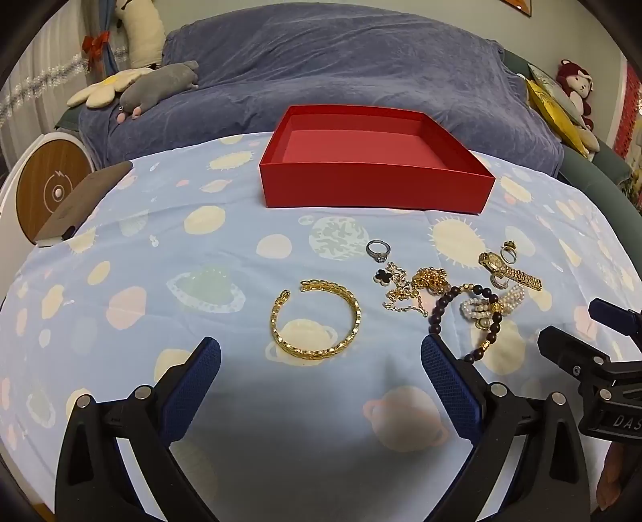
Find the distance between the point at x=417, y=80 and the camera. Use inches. 32.2 in.
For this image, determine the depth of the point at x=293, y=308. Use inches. 6.6 in.
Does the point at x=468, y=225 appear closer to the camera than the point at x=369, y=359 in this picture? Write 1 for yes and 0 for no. 0
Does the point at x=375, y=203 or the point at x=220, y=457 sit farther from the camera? The point at x=375, y=203.
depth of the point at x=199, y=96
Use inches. 27.6 in.
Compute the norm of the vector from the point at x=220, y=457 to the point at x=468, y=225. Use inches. 11.4 in.
